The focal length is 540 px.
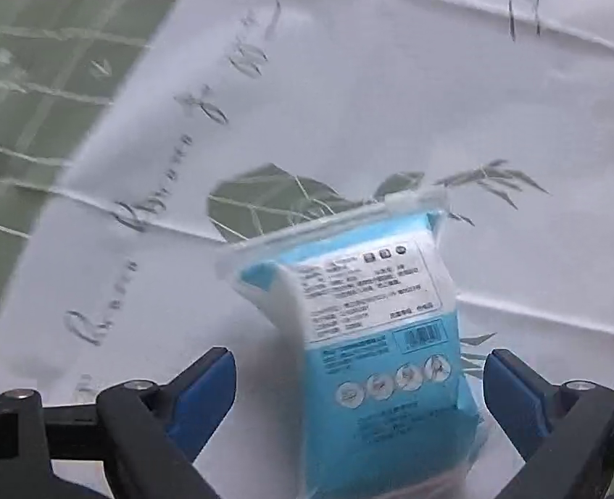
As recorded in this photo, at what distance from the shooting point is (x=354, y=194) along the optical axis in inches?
10.03

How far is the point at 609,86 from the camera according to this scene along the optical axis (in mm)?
268

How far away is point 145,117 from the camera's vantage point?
0.946 feet

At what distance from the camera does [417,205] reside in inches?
9.75

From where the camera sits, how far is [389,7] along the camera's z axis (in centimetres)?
30.2

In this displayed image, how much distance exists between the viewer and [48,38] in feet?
1.086

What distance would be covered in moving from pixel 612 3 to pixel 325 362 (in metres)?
0.304

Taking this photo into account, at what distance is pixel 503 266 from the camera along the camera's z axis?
23.3cm

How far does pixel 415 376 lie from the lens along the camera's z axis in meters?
0.178

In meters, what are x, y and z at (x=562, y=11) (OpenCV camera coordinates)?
(0.160, -0.152, 0.293)

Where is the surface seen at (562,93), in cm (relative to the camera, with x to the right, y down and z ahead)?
(14.1, -8.7, 26.8)

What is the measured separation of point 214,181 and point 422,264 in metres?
0.120

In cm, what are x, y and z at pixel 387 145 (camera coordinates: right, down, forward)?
(4.0, -5.2, 26.4)

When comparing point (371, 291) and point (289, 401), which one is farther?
point (289, 401)

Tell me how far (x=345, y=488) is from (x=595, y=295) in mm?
142

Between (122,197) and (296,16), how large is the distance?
0.149 m

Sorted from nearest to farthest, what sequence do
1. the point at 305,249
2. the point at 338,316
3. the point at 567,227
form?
the point at 338,316, the point at 305,249, the point at 567,227

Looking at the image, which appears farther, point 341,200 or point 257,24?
point 257,24

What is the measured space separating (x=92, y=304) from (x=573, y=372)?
0.224 meters

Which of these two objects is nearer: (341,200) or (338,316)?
(338,316)

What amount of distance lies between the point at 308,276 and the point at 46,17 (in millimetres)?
302

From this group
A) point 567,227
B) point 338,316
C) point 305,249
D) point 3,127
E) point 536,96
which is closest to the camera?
point 338,316

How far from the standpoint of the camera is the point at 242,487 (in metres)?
0.208
